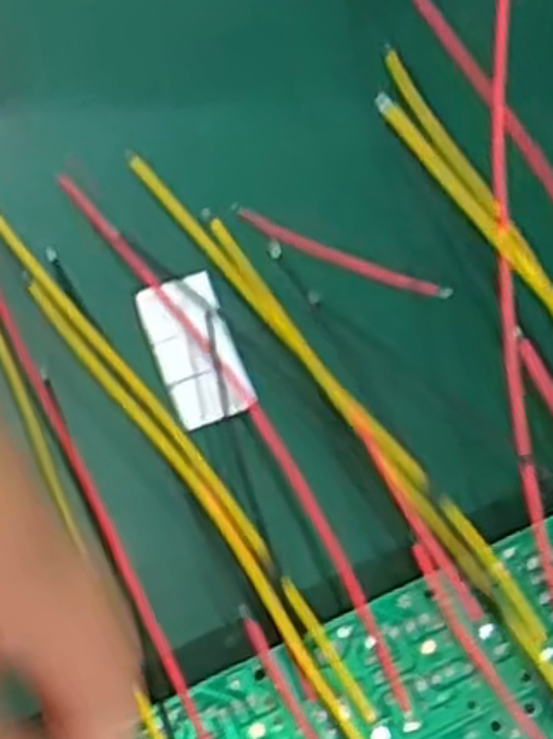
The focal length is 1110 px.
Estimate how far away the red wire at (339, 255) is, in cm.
23.2
